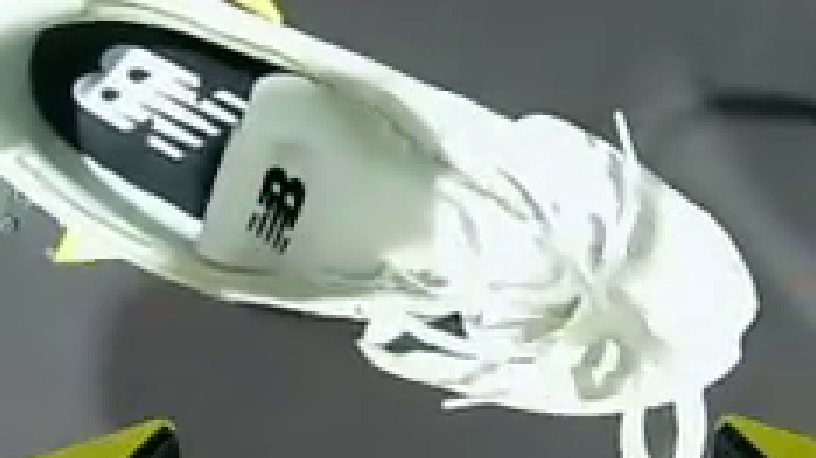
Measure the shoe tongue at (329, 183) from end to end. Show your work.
Physical size ≈ 4.7 cm
Edges: (301, 271), (357, 102)
Size in the image = sqrt((357 - 301)^2 + (271 - 102)^2) = 178 px
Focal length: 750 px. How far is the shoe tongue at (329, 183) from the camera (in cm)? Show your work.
Depth = focal length * physical size / size in the image = 750 * 4.7 / 178 = 19.8 cm
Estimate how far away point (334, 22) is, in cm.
28.2
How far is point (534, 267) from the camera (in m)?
0.22
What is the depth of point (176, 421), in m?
0.28
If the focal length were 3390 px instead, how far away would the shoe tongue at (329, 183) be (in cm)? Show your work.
Depth = focal length * physical size / size in the image = 3390 * 4.7 / 178 = 89.5 cm
